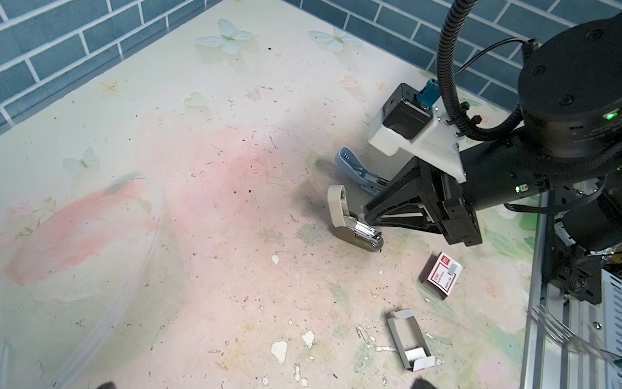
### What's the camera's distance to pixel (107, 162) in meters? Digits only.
0.367

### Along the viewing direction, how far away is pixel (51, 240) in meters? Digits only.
0.291

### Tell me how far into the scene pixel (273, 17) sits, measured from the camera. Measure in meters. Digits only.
0.677

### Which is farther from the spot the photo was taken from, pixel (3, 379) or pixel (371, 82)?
pixel (371, 82)

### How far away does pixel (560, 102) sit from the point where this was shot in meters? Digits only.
0.211

